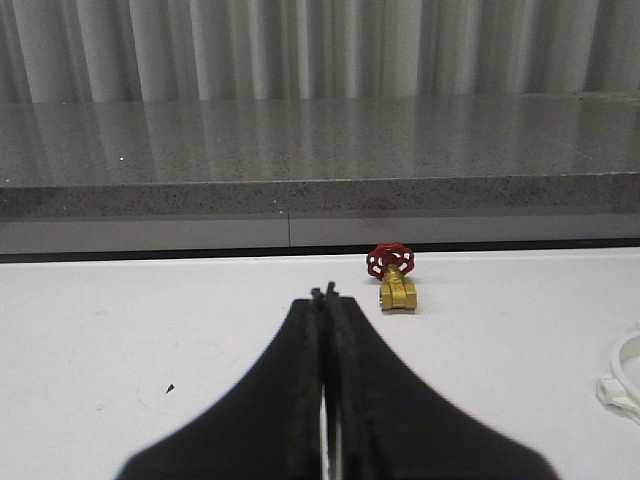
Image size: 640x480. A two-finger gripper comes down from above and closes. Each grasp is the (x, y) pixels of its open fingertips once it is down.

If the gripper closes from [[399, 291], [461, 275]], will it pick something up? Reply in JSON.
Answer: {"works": false, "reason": "finger_hits_object"}

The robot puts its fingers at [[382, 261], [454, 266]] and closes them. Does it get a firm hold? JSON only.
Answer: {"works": false, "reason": "slips"}

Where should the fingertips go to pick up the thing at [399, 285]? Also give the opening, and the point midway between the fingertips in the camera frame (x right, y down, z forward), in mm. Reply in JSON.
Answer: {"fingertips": [[366, 280], [428, 266]], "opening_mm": 75, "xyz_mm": [82, 59, 516]}

